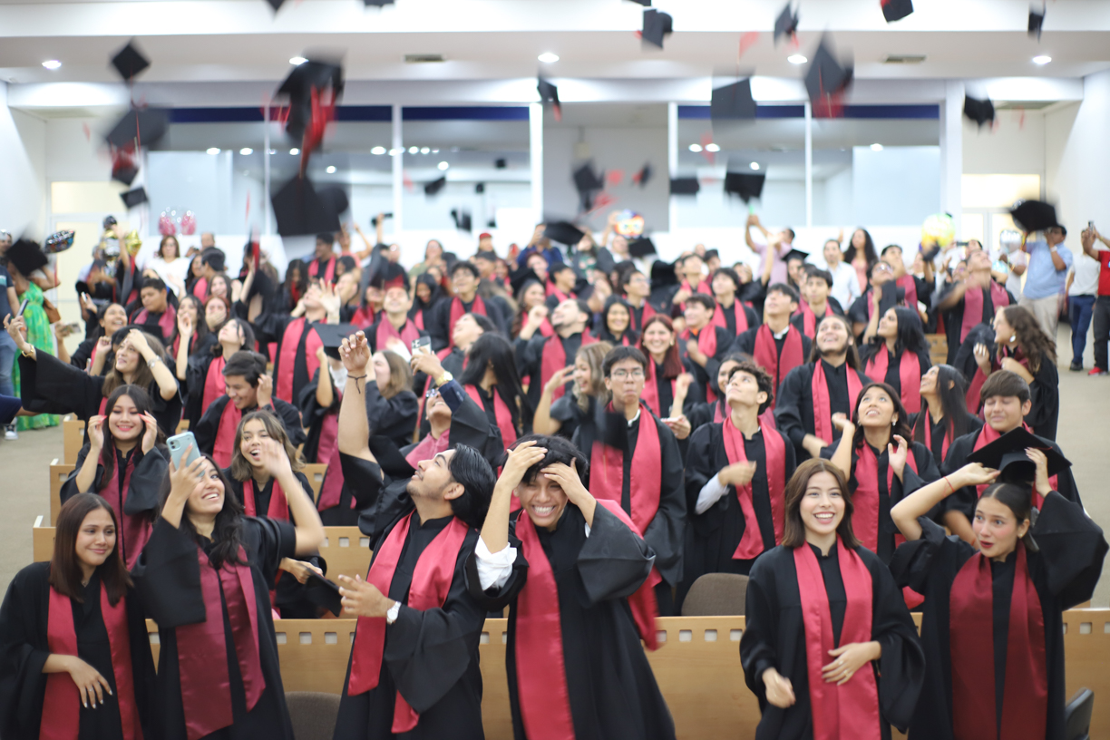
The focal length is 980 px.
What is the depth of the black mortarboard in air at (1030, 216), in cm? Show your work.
Endpoints: (1010, 213), (1056, 213)
Real size ≈ 28.6 cm
Size in the image = 1056 - 1010 = 46 px
Depth = focal length × real size / size in the image = 980 × 28.6 / 46 = 609.3 cm
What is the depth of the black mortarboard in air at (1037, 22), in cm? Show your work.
Endpoints: (1043, 2), (1038, 41)
Real size ≈ 40.0 cm
Size in the image = √((1043 - 1038)² + (41 - 2)²) = 39 px
Depth = focal length × real size / size in the image = 980 × 40.0 / 39 = 1005.1 cm
